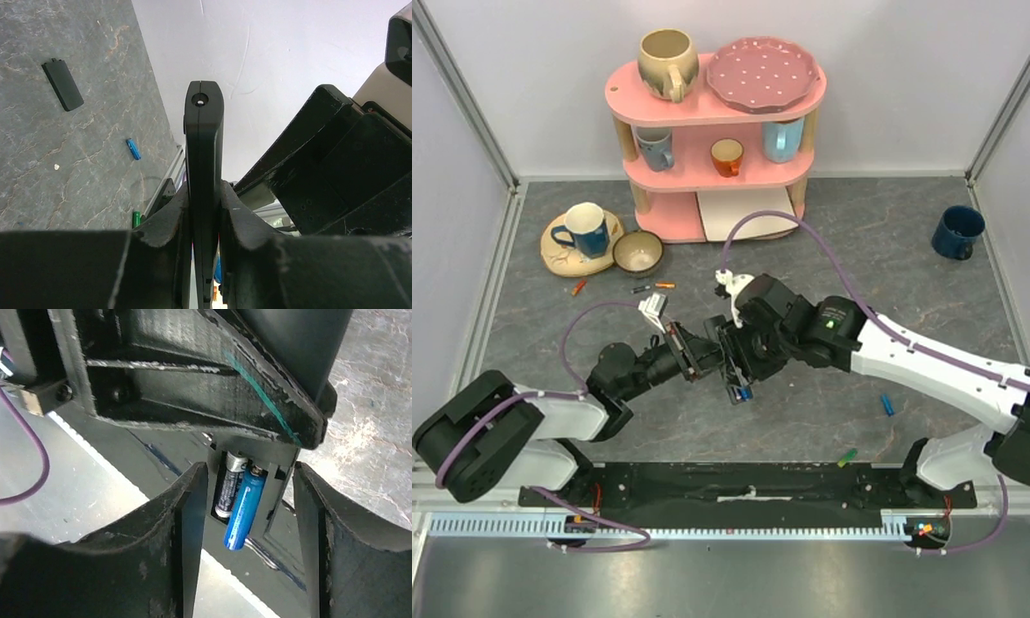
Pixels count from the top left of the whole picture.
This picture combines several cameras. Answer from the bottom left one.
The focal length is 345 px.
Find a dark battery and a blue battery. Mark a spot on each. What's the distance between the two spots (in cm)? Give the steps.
Dark battery: pixel (230, 483), depth ≈ 15.1 cm
Blue battery: pixel (244, 509), depth ≈ 15.1 cm
Gap in the image plane ≈ 1.3 cm
Depth gap = 15.1 - 15.1 = 0.0 cm
Total distance = √(gap in the image plane² + depth gap²) = √(1.3² + 0.0²) = 1.3 cm
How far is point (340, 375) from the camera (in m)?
0.282
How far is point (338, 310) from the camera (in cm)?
9.8
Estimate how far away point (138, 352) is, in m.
0.115
